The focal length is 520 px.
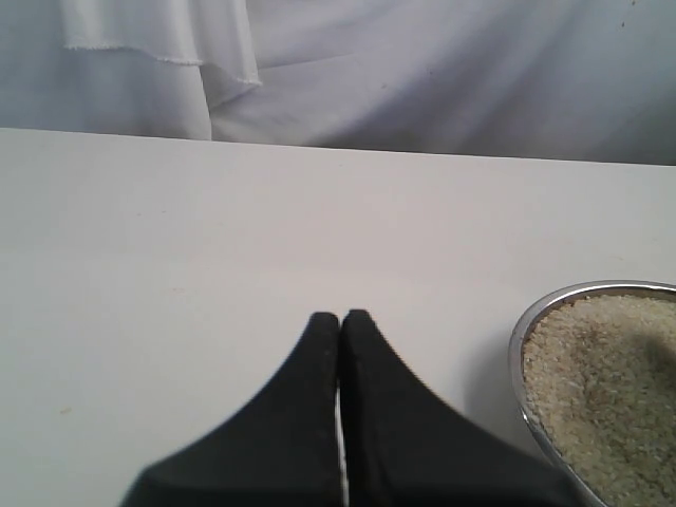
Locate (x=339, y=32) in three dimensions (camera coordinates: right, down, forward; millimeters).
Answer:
(5, -263, 693)

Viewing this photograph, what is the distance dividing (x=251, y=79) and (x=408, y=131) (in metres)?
0.256

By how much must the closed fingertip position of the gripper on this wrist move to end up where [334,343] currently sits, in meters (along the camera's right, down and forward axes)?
(-0.002, -0.010, -0.020)

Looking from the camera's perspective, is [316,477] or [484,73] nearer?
[316,477]

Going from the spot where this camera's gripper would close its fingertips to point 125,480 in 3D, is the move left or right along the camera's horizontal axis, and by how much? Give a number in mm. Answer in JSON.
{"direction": "left", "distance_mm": 117}

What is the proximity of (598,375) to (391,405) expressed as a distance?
30.6 centimetres

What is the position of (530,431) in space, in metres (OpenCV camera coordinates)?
(0.110, 0.114, 0.296)

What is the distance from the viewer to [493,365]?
37.1 cm

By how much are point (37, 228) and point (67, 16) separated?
304 millimetres

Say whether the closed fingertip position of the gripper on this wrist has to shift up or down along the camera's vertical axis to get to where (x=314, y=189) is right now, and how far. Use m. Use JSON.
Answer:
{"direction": "up", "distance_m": 0.075}

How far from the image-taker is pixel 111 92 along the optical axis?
71.8cm

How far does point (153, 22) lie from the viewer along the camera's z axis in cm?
63.8

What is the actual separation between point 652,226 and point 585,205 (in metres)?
0.064

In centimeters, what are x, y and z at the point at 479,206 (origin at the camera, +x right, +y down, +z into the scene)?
(14.9, -2.5, 54.4)

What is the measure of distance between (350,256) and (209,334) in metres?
0.144

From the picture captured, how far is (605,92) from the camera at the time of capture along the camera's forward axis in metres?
0.771

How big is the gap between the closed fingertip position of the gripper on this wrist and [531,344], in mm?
257

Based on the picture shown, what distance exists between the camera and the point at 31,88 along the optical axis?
0.717 m

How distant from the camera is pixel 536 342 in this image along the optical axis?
34.1 centimetres

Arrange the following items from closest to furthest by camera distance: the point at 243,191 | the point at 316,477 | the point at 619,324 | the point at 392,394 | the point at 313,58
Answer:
the point at 316,477 < the point at 392,394 < the point at 619,324 < the point at 243,191 < the point at 313,58

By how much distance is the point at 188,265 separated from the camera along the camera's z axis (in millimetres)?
444

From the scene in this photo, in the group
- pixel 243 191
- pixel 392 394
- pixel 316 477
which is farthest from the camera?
pixel 243 191

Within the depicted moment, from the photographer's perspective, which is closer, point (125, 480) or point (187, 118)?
point (125, 480)

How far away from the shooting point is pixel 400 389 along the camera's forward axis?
0.270ft

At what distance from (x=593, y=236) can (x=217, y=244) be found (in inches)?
14.18

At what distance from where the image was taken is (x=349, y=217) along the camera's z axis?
516 millimetres

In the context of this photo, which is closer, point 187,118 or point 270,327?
point 270,327
